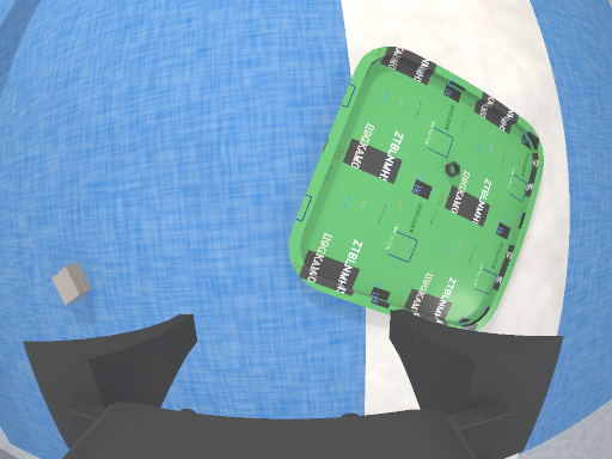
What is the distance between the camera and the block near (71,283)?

about 17.9 cm

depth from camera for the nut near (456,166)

about 18.8 cm

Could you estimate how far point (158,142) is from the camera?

about 18.8 cm

